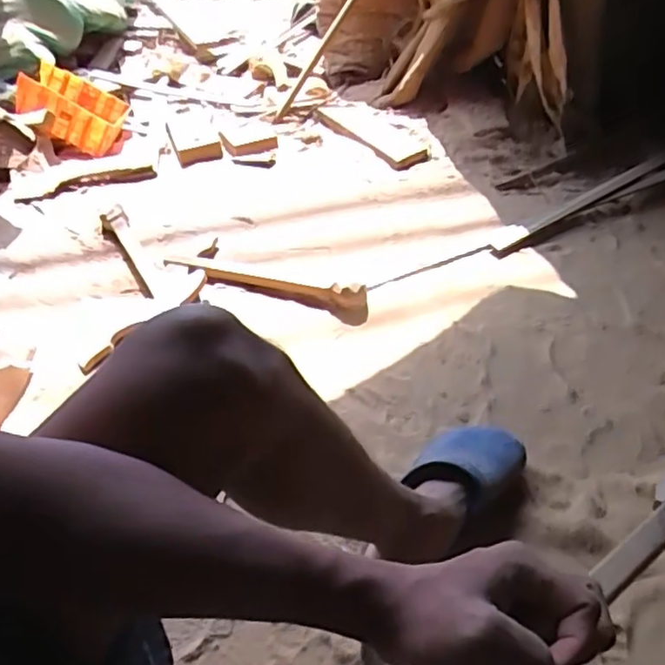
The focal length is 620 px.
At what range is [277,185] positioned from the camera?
4.653 ft

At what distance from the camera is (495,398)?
91.4 cm

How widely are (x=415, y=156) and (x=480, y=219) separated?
0.821 feet

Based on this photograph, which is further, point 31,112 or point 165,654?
point 31,112

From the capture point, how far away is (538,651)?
12.12 inches

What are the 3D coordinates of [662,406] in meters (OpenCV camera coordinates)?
(0.489, 0.109, 0.910)

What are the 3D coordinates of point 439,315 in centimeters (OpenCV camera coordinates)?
(17.8, -2.8, 102.1)

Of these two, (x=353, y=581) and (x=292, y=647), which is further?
(x=292, y=647)

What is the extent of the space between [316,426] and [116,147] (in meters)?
1.203

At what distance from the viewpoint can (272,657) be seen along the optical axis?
67.0 cm

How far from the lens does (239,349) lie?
0.383 m

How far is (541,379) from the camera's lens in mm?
939

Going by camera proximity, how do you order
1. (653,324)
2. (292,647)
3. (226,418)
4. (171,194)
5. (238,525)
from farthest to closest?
(171,194)
(653,324)
(292,647)
(226,418)
(238,525)

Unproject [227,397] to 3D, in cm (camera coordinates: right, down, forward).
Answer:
(-6.5, 4.0, 38.0)

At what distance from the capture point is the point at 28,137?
132.0cm

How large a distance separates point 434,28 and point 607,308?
2.463 feet

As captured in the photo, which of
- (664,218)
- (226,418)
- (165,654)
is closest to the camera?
(226,418)

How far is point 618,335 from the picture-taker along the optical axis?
0.990 meters

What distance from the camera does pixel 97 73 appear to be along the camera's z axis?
63.46 inches

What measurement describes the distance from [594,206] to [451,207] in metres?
0.286

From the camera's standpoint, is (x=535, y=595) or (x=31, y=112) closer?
(x=535, y=595)

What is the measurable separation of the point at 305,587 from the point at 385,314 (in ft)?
2.462

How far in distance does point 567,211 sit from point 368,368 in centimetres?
53.9
